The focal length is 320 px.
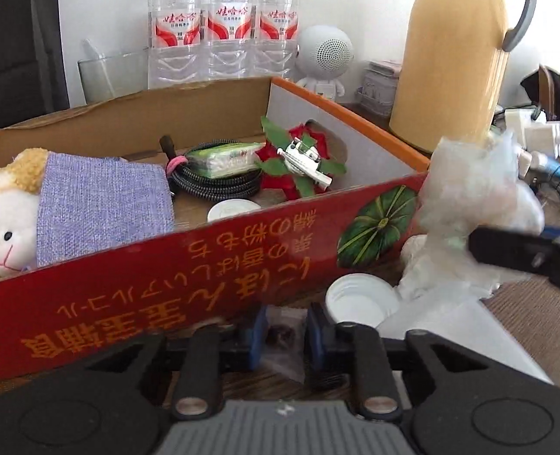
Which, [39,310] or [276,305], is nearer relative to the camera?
[39,310]

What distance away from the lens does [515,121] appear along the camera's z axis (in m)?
0.411

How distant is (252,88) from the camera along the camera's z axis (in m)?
0.321

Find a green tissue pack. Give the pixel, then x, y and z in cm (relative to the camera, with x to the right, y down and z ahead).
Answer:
[224, 157], at (-4.1, -5.2, 23.2)

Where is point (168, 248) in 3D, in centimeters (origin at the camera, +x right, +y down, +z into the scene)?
(-4.2, 0.8, 11.7)

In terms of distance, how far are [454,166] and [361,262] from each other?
85 mm

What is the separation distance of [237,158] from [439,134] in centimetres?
26.2

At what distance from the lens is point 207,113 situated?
313 mm

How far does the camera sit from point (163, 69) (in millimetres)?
323

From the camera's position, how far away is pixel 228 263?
0.451 ft

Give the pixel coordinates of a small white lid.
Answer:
[231, 209]

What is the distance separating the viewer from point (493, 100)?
1.069 feet

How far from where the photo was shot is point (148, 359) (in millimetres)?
76

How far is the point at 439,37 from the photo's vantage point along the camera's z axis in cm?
29.4

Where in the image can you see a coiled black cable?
[210, 184]

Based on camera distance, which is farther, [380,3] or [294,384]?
[380,3]

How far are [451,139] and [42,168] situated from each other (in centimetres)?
42.6

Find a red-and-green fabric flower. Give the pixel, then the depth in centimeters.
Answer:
(276, 134), 23.3 centimeters

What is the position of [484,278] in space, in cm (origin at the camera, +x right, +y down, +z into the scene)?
(9.3, 2.3, 12.6)

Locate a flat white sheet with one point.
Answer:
(461, 340)

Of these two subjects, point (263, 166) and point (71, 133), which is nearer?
point (263, 166)

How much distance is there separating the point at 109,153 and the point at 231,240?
0.755ft

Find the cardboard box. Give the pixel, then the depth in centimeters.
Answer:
[184,253], 12.2 centimeters
